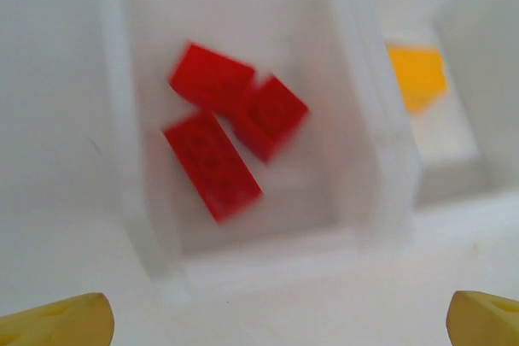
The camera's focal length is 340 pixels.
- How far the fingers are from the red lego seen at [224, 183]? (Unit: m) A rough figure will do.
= 0.11
